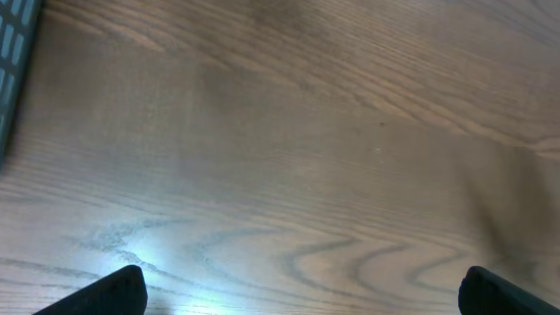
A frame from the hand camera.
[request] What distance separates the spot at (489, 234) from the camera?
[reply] Approximately 50.5 cm.
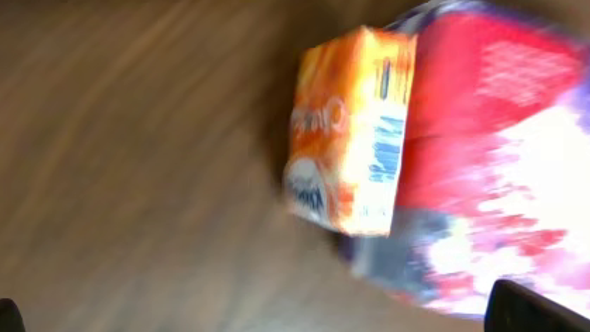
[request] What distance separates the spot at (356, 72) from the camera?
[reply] Approximately 16.7 cm.
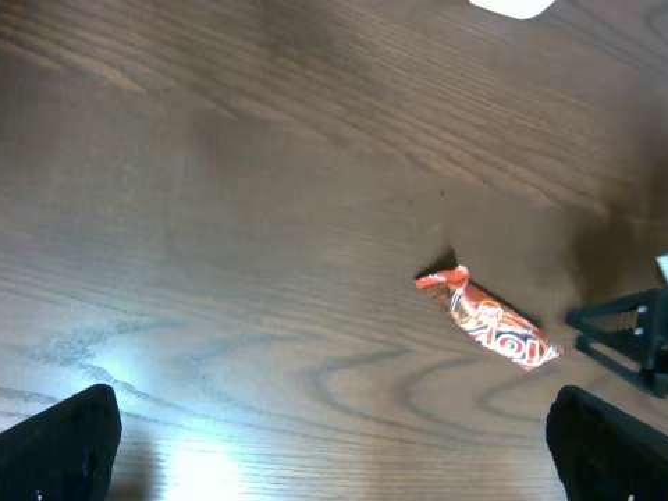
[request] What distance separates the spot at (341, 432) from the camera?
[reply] Approximately 43.2 cm.
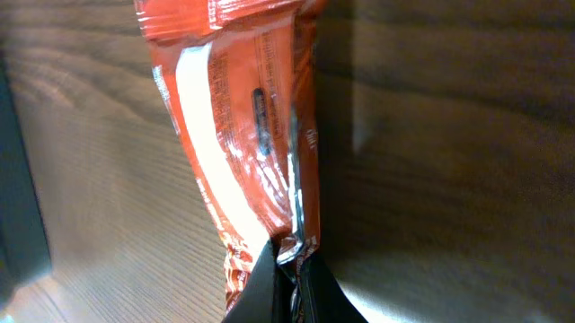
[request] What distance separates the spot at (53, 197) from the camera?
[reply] Approximately 24.1 cm.
